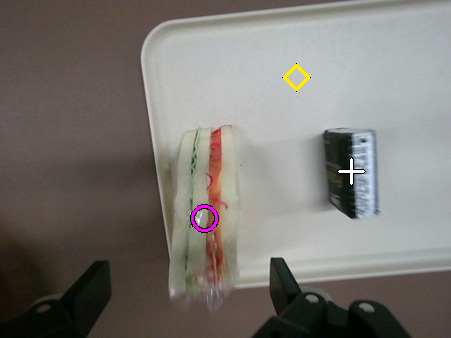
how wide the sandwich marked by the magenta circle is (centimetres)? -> Looks like 4.8 cm.
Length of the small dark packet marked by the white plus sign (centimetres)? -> That's around 7.5 cm.
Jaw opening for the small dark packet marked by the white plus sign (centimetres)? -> Around 4.6 cm, I'd say.
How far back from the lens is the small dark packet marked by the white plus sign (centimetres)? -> The small dark packet marked by the white plus sign sits about 22.3 cm away.
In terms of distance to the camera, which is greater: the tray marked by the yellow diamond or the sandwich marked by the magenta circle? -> Looks like the tray.
